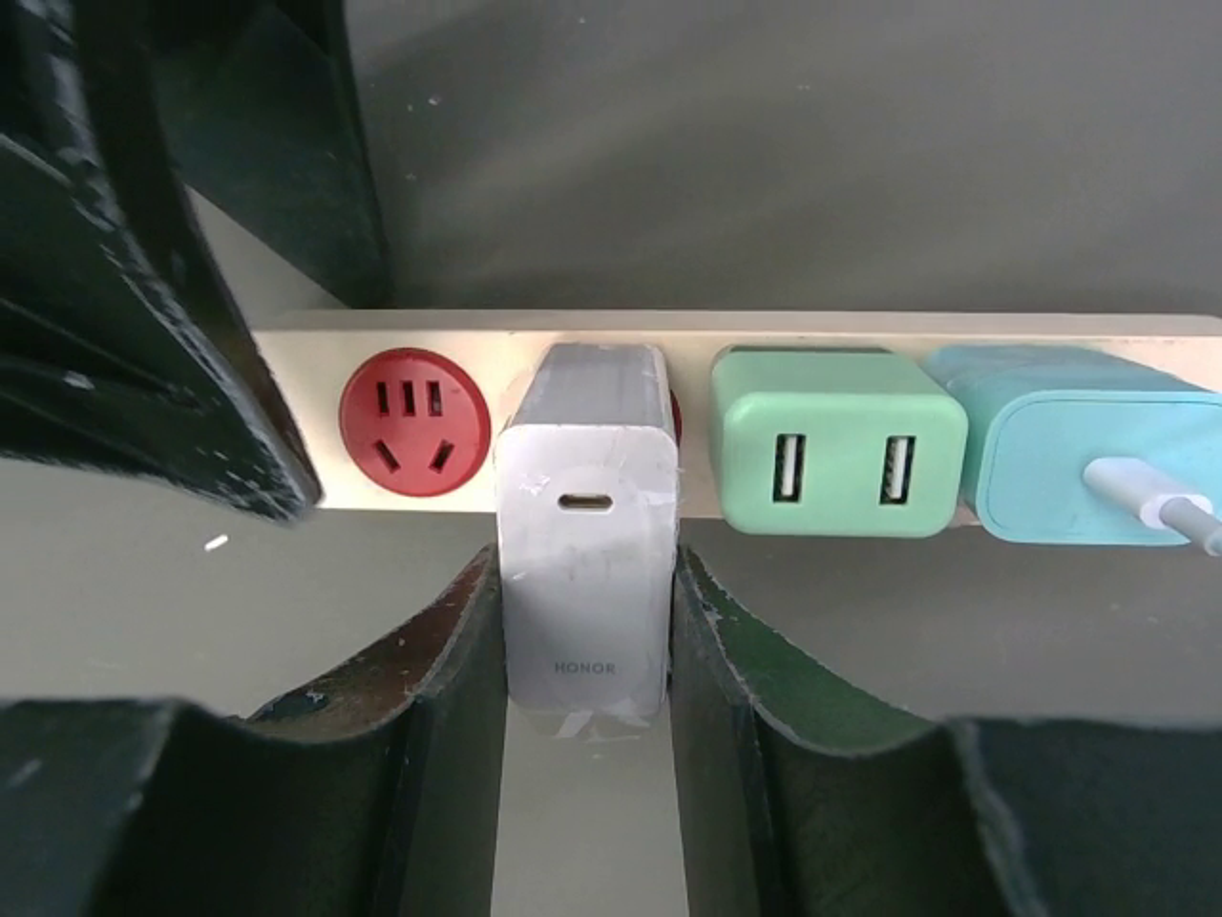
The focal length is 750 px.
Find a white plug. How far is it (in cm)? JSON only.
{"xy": [587, 453], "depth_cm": 11.6}
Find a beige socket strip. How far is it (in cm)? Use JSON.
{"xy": [312, 354], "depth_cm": 17.4}
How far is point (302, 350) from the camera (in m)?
0.174
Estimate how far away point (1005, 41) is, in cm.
18.9
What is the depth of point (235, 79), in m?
0.164
